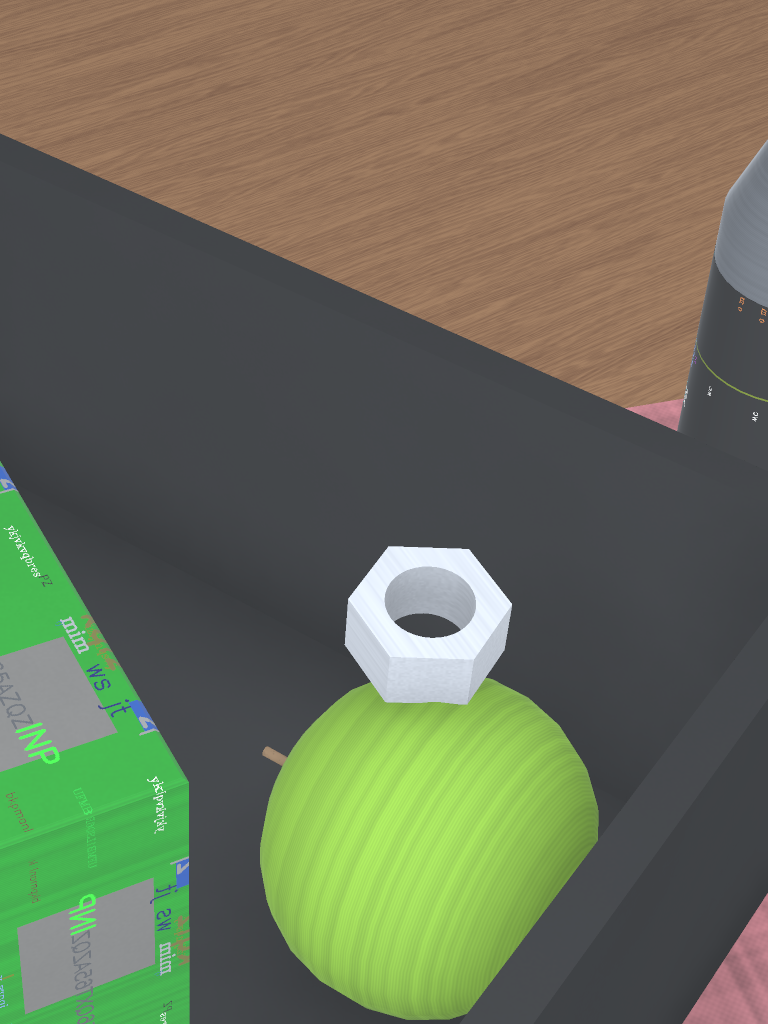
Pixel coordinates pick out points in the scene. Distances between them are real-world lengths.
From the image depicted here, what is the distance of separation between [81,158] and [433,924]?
165.8 centimetres

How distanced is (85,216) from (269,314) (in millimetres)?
60

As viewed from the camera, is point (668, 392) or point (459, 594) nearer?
point (459, 594)

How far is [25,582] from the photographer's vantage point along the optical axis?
346mm

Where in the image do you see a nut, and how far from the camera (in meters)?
(435, 592), 0.472 meters

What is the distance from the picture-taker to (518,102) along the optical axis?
7.038 feet

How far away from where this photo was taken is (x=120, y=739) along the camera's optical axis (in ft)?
1.055

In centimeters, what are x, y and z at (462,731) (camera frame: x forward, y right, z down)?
(45.4, 1.7, 4.9)

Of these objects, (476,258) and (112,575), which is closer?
(112,575)

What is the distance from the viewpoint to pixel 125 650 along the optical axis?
0.578 metres

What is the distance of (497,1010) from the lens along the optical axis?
14.06 inches

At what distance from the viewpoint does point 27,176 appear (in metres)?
0.545

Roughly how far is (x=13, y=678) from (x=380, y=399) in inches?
7.98

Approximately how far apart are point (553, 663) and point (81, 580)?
149 mm

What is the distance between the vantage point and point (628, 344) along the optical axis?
72.47 inches

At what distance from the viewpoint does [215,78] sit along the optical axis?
214.3cm

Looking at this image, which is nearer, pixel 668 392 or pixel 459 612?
pixel 459 612

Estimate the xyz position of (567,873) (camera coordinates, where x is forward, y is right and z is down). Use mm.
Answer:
(457, 41, 81)
